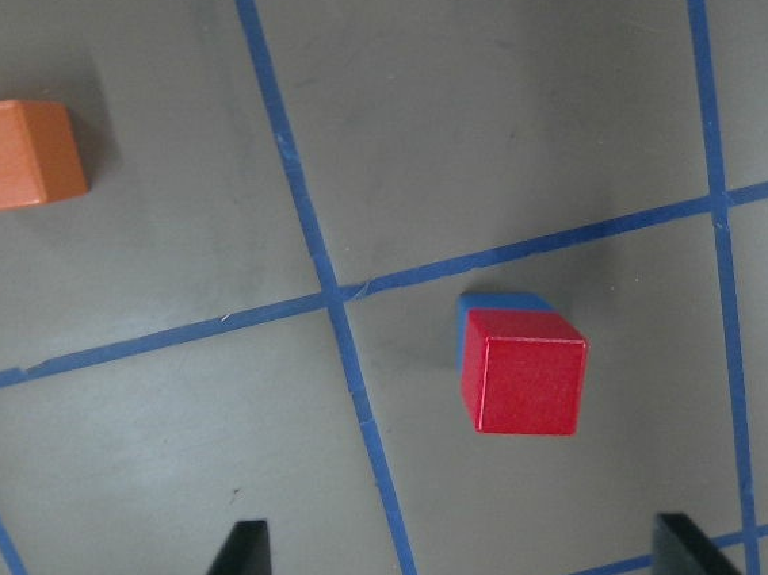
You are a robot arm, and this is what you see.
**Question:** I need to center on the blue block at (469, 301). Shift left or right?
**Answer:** Right.

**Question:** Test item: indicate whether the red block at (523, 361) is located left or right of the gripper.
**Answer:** Right.

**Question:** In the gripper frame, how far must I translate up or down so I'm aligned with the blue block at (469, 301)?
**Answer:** 37 mm up.

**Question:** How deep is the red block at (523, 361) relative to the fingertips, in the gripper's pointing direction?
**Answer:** Around 131 mm.

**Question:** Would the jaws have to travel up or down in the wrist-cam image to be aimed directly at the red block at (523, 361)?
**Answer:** Up.

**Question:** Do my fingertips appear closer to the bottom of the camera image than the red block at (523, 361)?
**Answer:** Yes.

